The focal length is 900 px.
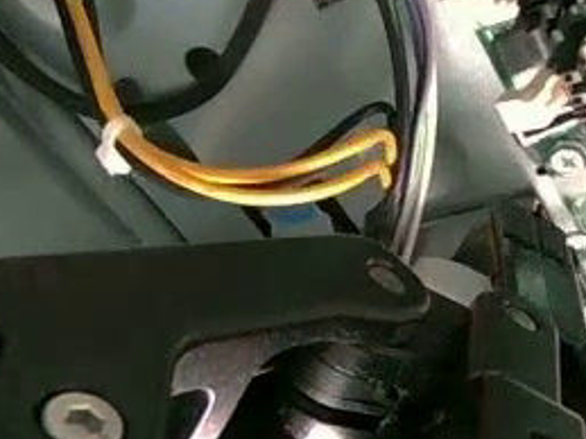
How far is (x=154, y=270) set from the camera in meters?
0.100

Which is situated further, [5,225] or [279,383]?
[5,225]

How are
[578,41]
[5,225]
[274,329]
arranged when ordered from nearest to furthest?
[274,329]
[578,41]
[5,225]

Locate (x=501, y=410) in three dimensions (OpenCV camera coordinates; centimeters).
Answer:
(2.2, 2.0, 9.1)

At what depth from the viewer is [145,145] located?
0.145m

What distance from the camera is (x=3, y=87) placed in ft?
0.713

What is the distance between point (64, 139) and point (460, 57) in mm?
100

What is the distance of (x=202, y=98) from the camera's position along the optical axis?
0.212 m

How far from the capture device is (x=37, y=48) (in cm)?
21.9

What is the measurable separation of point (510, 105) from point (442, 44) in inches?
1.30

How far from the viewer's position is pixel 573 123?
15.8cm

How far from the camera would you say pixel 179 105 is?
21.5 cm

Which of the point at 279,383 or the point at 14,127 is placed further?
the point at 14,127

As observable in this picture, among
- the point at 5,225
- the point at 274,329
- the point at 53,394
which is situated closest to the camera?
the point at 53,394

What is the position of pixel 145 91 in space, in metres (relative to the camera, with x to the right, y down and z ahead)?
(-0.032, -0.028, 0.217)

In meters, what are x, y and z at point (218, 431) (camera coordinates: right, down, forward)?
(-0.008, 0.024, 0.104)

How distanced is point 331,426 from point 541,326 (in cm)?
3.5

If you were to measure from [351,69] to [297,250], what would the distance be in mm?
88

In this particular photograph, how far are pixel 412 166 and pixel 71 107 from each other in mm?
91

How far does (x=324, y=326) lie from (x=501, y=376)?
0.021 meters

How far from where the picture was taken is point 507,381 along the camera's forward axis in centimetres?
9.8

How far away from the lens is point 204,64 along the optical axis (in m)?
0.205
